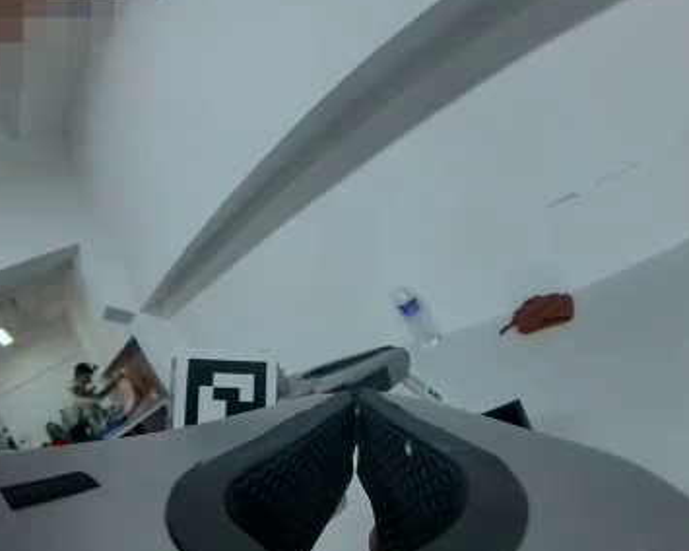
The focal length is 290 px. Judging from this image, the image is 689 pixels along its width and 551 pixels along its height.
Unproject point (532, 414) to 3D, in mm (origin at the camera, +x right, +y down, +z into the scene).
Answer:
(310, 236, 420)

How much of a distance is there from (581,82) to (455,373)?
0.694 meters

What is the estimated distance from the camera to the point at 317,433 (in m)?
0.086

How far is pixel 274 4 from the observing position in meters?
0.528

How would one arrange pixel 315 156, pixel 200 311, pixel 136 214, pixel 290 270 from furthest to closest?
pixel 200 311
pixel 136 214
pixel 290 270
pixel 315 156

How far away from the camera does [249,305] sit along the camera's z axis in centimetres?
121.3

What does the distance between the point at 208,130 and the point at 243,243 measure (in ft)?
1.430

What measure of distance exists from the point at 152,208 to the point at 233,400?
4.167 ft

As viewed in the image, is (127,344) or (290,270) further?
(127,344)

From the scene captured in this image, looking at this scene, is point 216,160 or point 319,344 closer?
point 216,160

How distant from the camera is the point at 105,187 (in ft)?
4.388

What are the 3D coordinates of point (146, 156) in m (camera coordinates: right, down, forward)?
(-0.820, -0.478, 1.012)

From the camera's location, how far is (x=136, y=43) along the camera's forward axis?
32.80 inches

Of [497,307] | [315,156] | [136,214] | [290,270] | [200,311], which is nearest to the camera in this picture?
[497,307]

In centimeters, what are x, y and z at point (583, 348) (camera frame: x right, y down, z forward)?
(44.0, 14.3, 45.2)

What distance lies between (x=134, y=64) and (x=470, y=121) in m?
1.309

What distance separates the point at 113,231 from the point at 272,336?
1.186 meters

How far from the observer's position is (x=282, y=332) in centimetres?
117.2

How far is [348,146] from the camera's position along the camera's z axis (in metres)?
0.735

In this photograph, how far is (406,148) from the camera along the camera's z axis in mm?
666

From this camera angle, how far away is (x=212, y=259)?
1.223 meters

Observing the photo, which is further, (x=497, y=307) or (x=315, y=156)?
(x=315, y=156)

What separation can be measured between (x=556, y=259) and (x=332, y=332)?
729 mm
